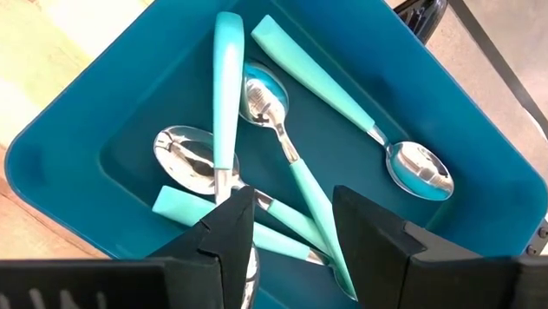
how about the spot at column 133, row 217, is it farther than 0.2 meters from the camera no
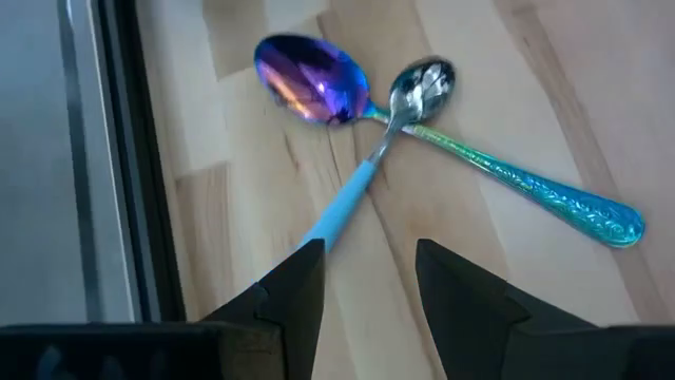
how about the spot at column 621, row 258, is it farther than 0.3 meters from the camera no
